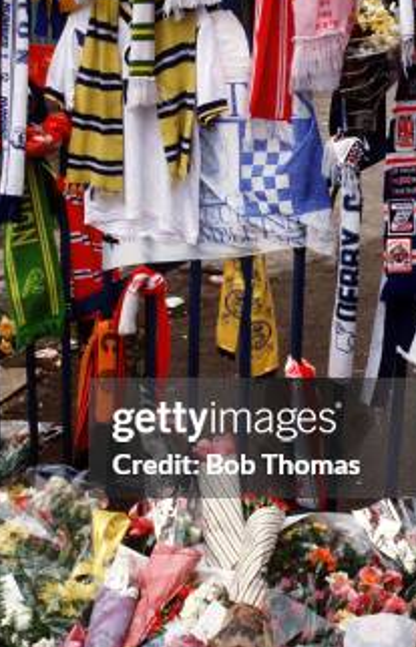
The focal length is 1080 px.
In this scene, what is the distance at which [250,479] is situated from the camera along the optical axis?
351 centimetres

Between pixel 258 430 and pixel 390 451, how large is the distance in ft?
1.49

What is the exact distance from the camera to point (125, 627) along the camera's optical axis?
9.52 ft

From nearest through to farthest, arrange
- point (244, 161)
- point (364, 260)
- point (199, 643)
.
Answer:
1. point (199, 643)
2. point (244, 161)
3. point (364, 260)

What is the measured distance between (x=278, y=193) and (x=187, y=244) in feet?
1.14

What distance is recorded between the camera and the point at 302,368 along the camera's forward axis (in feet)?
11.2

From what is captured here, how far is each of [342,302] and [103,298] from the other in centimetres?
88

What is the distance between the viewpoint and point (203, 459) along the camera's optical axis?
3.43m

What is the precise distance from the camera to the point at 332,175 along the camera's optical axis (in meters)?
3.23

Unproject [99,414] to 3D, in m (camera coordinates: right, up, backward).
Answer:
(-0.37, -0.31, -3.73)

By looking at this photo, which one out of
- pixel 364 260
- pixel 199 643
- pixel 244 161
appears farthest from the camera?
pixel 364 260

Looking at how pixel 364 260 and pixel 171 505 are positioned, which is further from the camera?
pixel 364 260

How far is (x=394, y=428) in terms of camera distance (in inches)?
134

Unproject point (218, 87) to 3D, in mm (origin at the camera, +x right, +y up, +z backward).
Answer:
(30, 700, -3154)

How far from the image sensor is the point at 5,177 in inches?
130

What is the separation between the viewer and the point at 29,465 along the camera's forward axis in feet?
12.8

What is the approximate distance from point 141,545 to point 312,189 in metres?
1.19

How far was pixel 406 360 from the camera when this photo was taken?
3.32 m

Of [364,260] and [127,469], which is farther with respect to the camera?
[364,260]

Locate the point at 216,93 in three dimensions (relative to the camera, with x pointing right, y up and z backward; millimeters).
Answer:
(24, 683, -3157)

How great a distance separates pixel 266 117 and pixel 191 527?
4.06 feet

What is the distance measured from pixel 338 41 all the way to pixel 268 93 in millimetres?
270

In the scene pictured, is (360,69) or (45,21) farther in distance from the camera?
(45,21)
